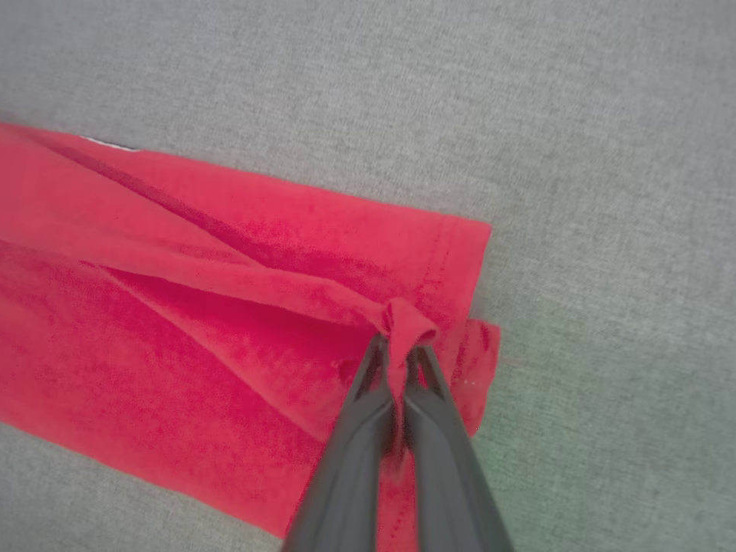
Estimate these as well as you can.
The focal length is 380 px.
How far is the surface at x=724, y=321 from the surface at x=314, y=193 in cm?
16.9
Estimate the camera's range to the surface at x=60, y=90. In cm, please.
19.2
I'd like to know the distance between the surface at x=186, y=123 and the surface at x=680, y=341. In cm, please.
23.1
